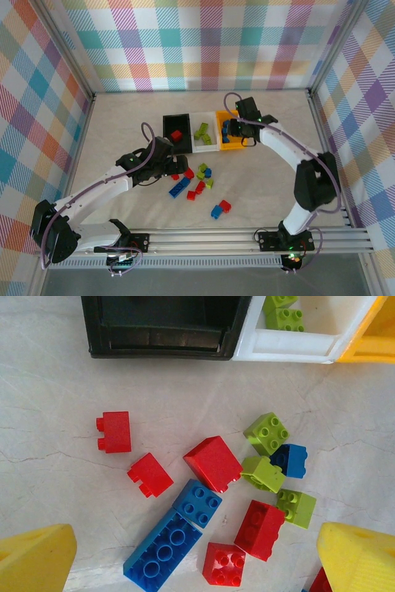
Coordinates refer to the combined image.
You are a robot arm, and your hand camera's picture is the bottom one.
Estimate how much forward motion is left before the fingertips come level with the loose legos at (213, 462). Approx. 11.1 cm.
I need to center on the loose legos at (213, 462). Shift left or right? Right, that's it.
